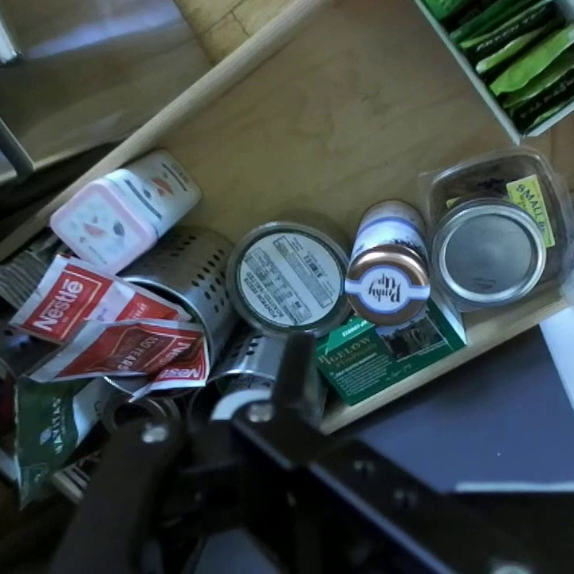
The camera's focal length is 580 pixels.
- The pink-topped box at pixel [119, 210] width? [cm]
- Roughly 6.3 centimeters
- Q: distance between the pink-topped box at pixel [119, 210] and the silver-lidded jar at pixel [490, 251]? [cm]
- Roughly 28.8 centimeters
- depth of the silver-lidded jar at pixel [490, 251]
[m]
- Roughly 0.448 meters
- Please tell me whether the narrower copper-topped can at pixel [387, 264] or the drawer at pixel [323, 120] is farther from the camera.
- The drawer
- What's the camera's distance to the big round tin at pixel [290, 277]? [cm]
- Roughly 53.4 centimeters
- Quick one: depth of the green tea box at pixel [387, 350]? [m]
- Roughly 0.534 meters
